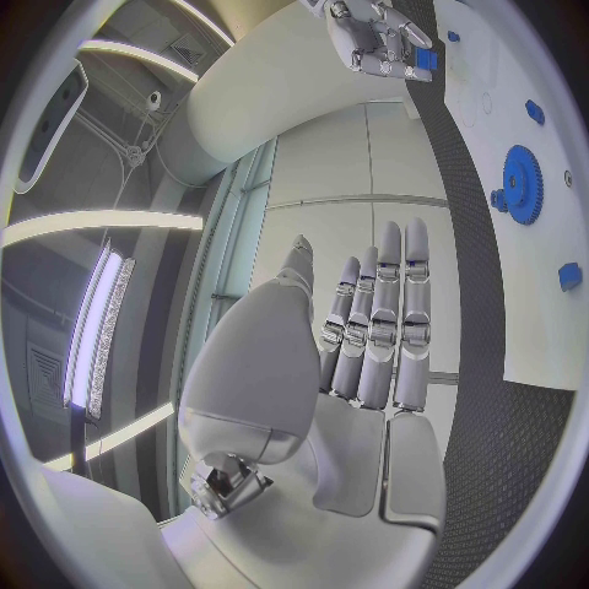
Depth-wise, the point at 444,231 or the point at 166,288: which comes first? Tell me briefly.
The point at 444,231 is closer to the camera.

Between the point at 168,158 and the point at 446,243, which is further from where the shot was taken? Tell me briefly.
The more distant is the point at 168,158.

